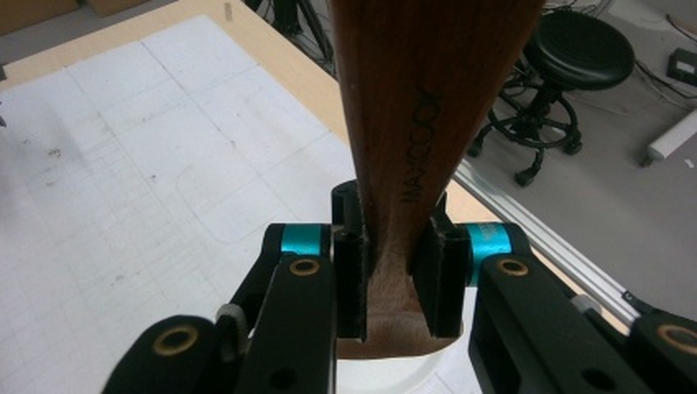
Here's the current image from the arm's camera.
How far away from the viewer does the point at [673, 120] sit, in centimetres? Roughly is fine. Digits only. 145
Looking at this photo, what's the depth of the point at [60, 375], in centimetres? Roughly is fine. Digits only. 37
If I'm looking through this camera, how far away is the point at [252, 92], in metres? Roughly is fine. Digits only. 0.58
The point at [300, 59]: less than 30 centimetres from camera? no
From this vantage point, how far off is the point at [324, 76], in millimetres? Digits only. 618
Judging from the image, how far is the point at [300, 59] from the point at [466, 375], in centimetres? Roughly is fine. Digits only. 55
